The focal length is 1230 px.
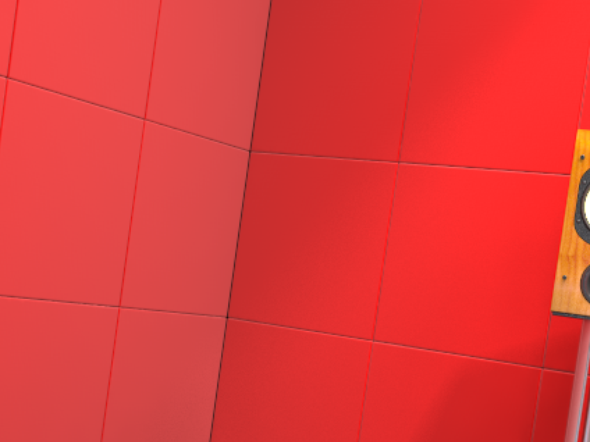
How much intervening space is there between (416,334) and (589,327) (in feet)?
2.72

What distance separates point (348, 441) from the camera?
11.2 feet

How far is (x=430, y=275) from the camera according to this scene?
335cm

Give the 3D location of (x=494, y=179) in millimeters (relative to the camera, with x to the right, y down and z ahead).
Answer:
(528, -107, 3288)

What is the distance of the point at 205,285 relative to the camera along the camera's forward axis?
3.58 m

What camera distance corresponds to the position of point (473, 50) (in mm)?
3368

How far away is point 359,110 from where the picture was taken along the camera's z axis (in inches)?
139

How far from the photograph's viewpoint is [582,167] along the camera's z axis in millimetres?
2565

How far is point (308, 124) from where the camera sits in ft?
11.9

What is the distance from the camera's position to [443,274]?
3.33 meters

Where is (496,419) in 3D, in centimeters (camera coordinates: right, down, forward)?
(53, 52, 320)

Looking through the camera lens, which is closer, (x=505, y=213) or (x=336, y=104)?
(x=505, y=213)

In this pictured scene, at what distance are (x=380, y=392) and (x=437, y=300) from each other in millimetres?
304

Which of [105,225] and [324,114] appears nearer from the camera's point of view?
[105,225]

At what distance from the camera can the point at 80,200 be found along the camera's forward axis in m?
3.11

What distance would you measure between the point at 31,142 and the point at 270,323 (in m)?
0.98

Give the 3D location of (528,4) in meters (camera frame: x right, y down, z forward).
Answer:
(0.61, -0.56, 3.30)

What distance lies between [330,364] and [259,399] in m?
0.26

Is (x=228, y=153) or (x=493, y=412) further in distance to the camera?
(x=228, y=153)

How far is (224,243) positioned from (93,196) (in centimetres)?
60

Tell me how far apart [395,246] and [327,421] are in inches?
21.0
